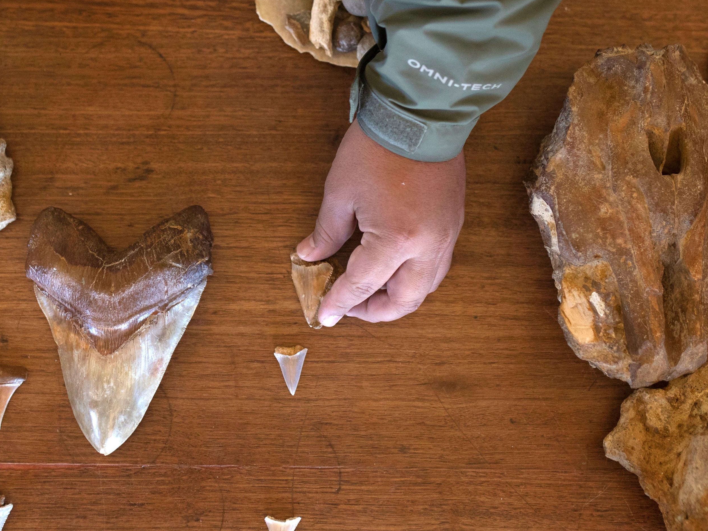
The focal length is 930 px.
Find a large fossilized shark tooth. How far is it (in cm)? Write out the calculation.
Location: (118, 312)
Edges: (98, 450), (152, 228)
Size in the image = √((152 − 98)² + (450 − 228)²) = 228 px
Actual size ≈ 13.6 cm
Distance from the camera = focal length × actual size / size in the image = 930 × 13.6 / 228 = 55.5 cm
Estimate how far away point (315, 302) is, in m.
0.564
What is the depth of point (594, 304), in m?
0.532
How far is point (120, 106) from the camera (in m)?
0.580
